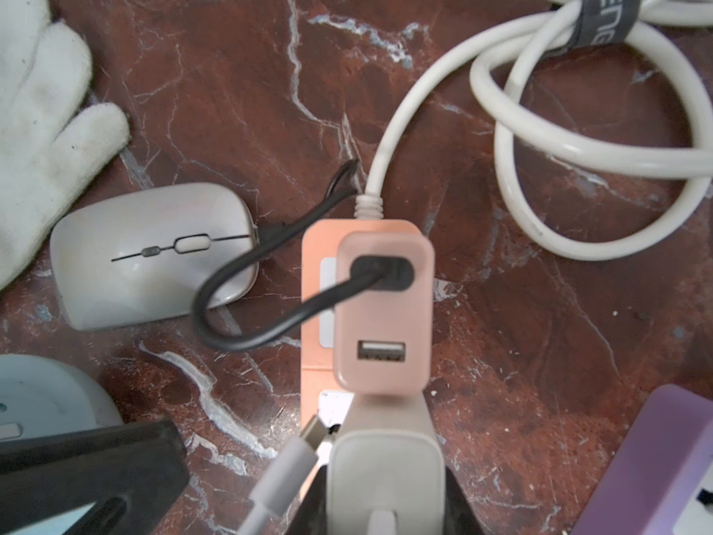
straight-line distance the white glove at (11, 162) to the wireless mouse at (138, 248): 103 mm.
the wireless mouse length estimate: 100 mm.
